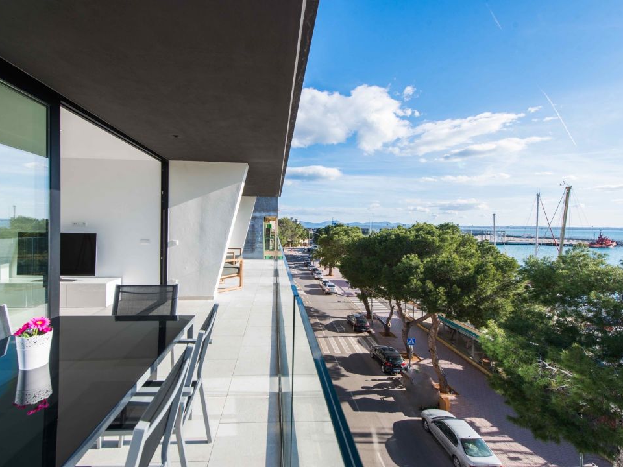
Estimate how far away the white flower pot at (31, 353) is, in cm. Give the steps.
Edges: (33, 335), (33, 369)
Physical span ≈ 15.9 cm
Apparent span = 369 - 335 = 34 px
Focal length ≈ 310 px
Distance from the camera = focal length × physical span / apparent span = 310 × 15.9 / 34 = 145.0 cm
